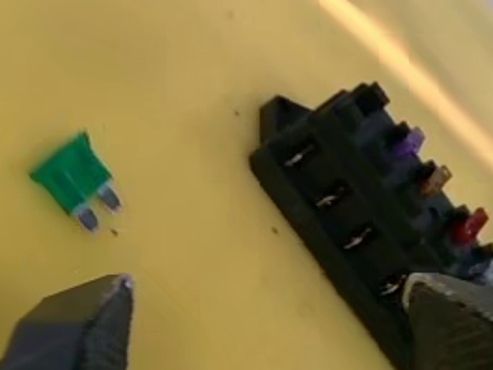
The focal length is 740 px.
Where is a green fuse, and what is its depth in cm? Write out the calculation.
Location: (73, 176)
Opposite edges: (59, 204), (101, 165)
Span in the image = sqrt((101 - 59)**2 + (204 - 165)**2) = 57 px
Real span ~ 1.3 cm
Distance = focal length * real span / span in the image = 740 * 1.3 / 57 = 16.9 cm
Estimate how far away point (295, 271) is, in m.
0.21
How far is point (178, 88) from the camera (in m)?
0.22
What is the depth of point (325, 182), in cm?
21.0
